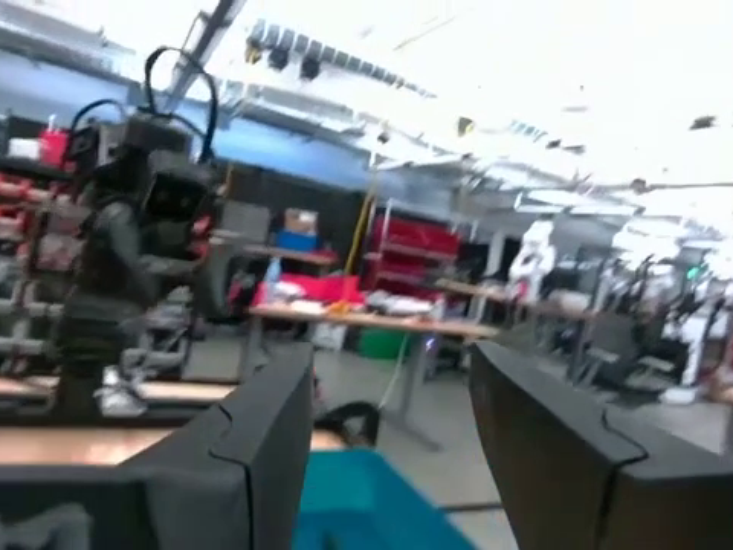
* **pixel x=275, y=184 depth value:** 4.813 m
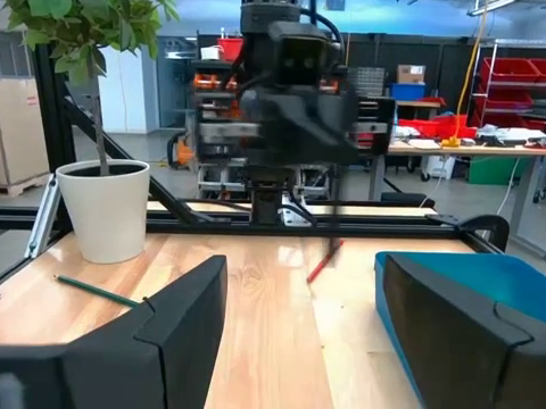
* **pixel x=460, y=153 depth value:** 2.291 m
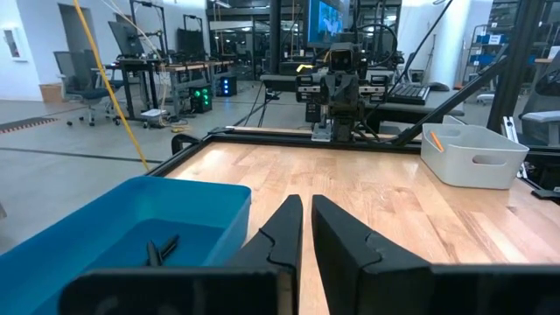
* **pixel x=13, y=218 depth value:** 1.980 m
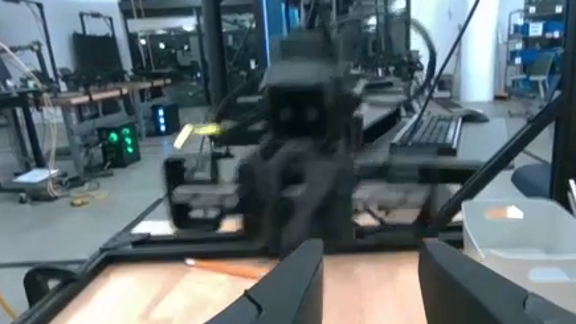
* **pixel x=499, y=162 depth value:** 0.614 m
